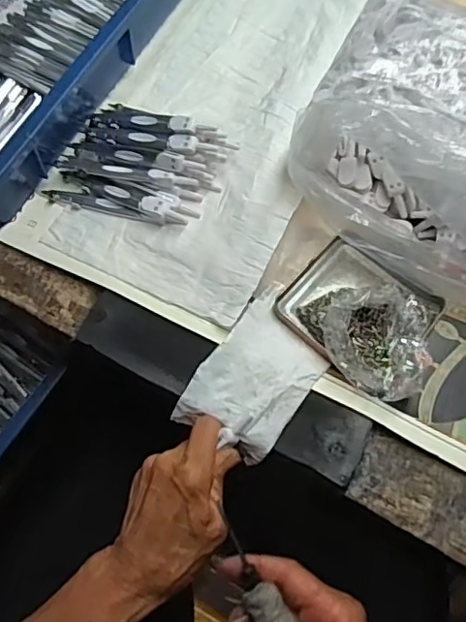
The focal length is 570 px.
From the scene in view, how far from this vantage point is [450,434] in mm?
414

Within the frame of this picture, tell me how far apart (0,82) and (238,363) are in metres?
0.330

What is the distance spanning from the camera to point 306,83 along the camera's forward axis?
0.498 m

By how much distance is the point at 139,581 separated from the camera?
14.22 inches

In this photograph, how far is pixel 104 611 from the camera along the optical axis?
1.172 ft

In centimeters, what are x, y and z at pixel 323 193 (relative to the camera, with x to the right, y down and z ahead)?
(6.8, -9.4, 42.9)

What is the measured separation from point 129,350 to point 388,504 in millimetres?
202

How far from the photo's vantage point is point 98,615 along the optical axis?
0.357 meters

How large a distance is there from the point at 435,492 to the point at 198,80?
39.5 cm

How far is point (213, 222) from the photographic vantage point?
45.8cm

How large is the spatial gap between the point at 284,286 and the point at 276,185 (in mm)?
87

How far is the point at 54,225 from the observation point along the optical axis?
18.29 inches

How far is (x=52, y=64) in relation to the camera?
0.488 metres

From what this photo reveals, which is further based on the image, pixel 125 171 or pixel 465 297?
pixel 125 171

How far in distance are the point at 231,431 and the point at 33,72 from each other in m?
0.359

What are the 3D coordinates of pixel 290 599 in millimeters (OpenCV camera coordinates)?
(31, 162, 365)

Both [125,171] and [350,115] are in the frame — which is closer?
[350,115]

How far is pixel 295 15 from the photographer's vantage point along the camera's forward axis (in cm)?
55.0

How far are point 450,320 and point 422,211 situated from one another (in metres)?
0.086

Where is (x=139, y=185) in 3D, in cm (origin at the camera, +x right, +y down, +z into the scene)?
(-7.9, -10.9, 46.2)
